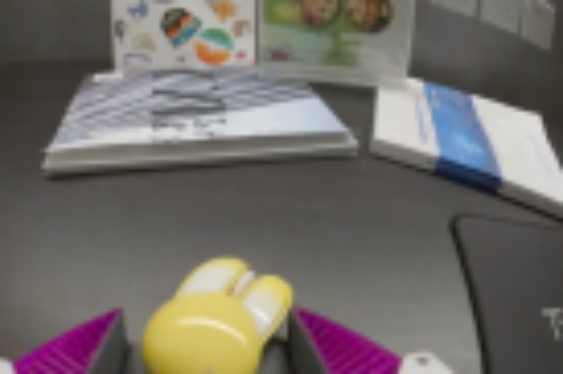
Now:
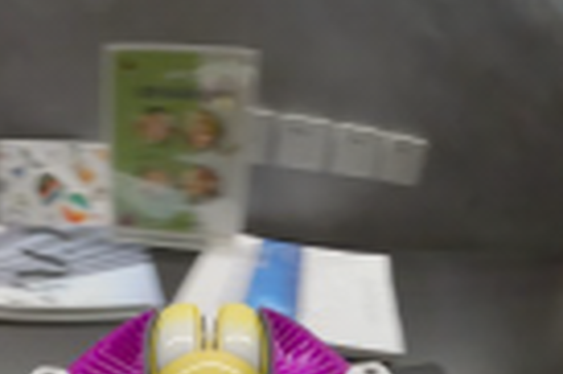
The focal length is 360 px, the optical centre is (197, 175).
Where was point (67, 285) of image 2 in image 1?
[226, 120]
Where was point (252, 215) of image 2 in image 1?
[416, 58]
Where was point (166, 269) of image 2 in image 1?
[339, 105]
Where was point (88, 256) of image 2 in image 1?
[241, 92]
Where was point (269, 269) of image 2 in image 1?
[449, 111]
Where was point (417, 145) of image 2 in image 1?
[547, 10]
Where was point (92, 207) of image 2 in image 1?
[233, 44]
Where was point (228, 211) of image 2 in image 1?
[400, 45]
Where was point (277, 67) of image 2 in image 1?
out of view
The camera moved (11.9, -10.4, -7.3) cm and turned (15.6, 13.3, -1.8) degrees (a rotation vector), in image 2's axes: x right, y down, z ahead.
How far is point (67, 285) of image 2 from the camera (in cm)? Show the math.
Match in image 1: (226, 120)
Lens distortion: too large to triangulate
Depth ≈ 44.9 cm
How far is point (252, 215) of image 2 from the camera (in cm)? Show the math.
Match in image 1: (416, 58)
Lens distortion: too large to triangulate
Depth ≈ 64.6 cm
